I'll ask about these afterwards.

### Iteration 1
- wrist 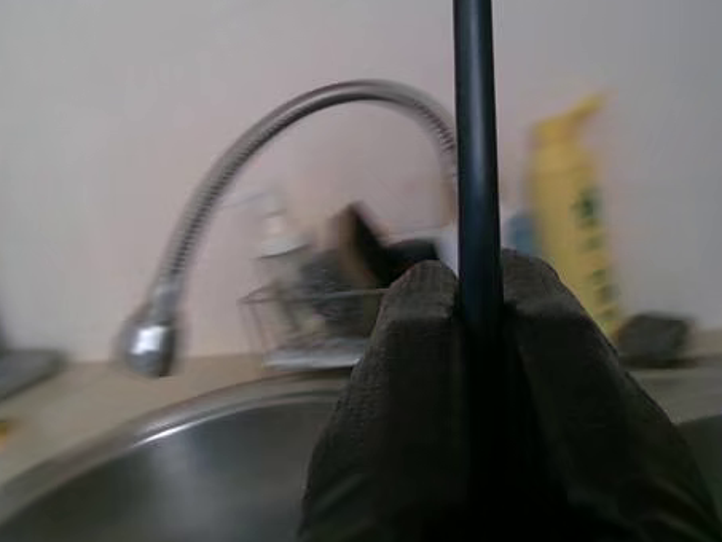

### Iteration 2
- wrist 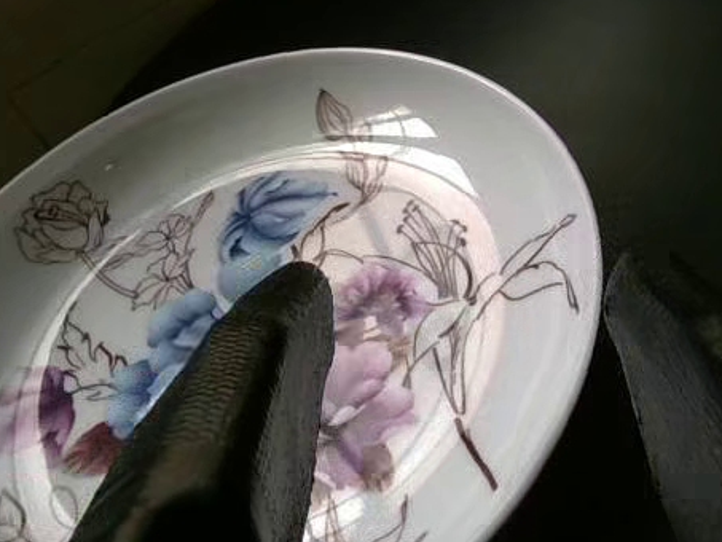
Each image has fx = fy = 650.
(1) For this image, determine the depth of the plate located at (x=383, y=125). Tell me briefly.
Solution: About 21.4 cm from the camera.
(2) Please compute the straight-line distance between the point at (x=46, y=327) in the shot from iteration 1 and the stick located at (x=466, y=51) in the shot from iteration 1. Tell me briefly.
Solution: Approximately 101.8 cm.
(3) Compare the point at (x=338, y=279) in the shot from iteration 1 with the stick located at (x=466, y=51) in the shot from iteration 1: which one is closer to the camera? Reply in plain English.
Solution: Looks like the stick located at (x=466, y=51) in the shot from iteration 1.
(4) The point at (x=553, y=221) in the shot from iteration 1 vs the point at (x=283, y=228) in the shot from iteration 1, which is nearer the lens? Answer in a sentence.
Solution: The point at (x=553, y=221) in the shot from iteration 1 is nearer the lens.
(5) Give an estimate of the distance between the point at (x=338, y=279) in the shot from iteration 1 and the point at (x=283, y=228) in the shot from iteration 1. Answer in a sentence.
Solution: It comes to 8.1 cm.
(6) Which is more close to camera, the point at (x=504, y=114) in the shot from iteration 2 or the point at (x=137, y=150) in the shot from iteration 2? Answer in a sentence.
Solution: The closer one is the point at (x=504, y=114) in the shot from iteration 2.
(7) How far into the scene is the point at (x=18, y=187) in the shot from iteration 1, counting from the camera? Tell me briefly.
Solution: Roughly 91.5 cm from the viewpoint.
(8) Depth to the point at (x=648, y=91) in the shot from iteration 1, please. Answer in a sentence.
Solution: I'd say 43.9 cm.
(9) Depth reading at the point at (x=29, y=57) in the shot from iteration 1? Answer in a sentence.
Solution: That's 83.8 cm.
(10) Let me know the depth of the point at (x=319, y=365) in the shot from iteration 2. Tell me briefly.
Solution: Roughly 9.8 cm from the viewpoint.
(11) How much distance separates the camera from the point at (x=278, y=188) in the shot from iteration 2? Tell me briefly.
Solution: About 22.7 cm.
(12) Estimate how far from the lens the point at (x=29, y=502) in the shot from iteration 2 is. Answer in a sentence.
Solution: It's 18.1 cm away.
